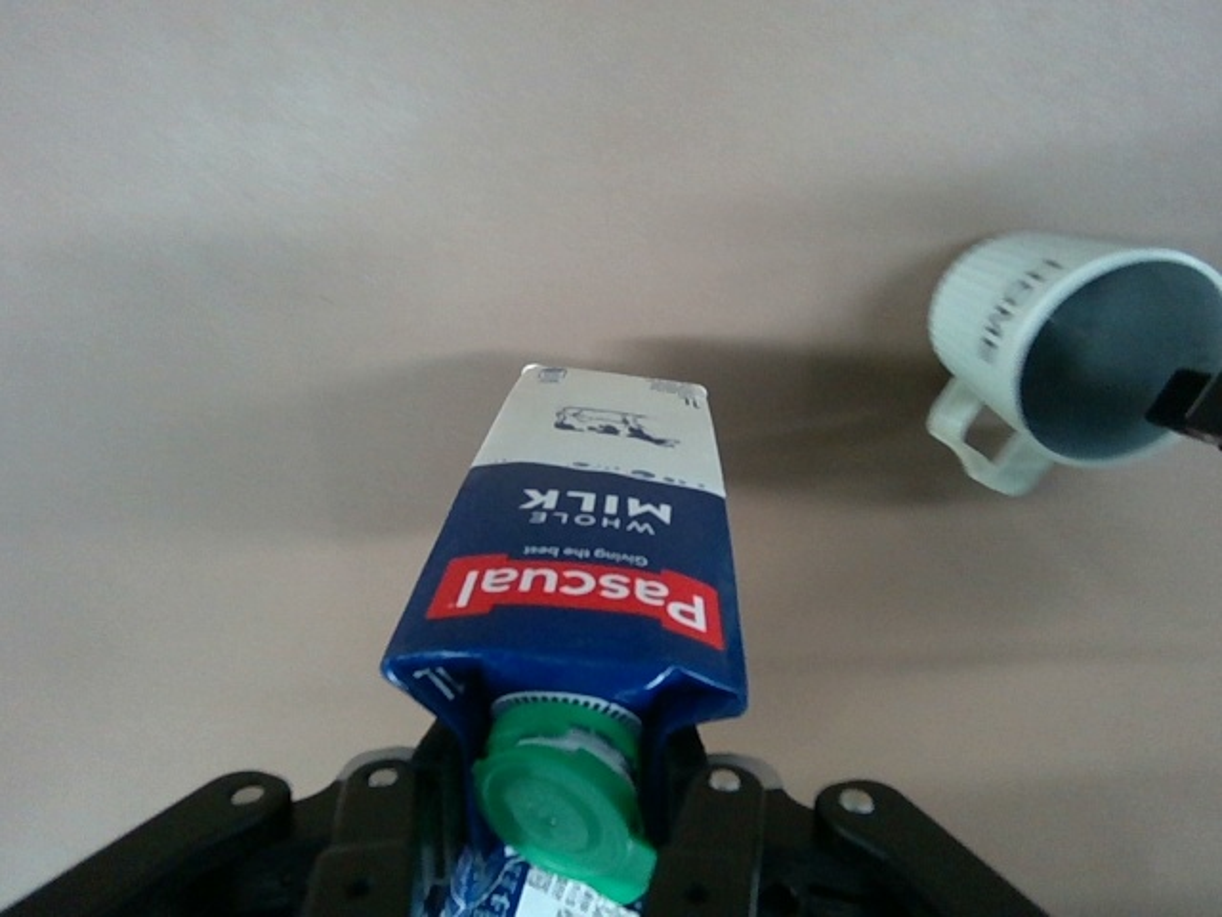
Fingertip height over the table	0.243 metres
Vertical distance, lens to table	0.369 metres
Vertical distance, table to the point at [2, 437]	0.000 metres
